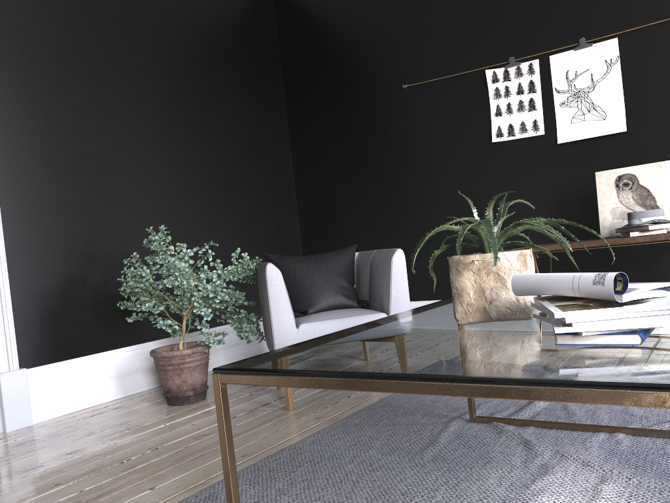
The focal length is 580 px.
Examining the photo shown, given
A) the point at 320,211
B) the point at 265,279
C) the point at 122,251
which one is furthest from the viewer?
the point at 320,211

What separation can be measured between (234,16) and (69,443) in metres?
3.88

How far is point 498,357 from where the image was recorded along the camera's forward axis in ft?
3.72

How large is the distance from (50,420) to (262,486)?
204cm

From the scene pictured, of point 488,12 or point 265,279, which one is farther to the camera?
point 488,12

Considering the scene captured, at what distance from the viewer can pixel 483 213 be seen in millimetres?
4617

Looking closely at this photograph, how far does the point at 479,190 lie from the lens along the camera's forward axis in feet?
15.2

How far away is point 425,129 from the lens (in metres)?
4.85

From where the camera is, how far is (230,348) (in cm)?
479

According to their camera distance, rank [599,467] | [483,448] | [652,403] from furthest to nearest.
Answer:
[483,448]
[599,467]
[652,403]

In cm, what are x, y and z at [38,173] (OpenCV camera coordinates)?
(-186, -56, 364)

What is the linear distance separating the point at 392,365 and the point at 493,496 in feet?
2.92

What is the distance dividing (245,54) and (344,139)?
3.86 ft

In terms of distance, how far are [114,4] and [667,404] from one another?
14.6ft

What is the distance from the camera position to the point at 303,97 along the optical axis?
556 cm

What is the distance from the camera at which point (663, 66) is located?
3.83m

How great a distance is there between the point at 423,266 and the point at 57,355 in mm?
2871

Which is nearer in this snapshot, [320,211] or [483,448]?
[483,448]

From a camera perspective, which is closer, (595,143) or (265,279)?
(265,279)

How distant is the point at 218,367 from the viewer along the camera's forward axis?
138cm

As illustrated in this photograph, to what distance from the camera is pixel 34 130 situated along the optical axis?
3.64 m

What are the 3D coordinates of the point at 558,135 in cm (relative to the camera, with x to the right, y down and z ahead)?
(163, -93, 422)

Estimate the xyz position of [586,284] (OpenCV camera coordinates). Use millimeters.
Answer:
(513, 44, 1184)
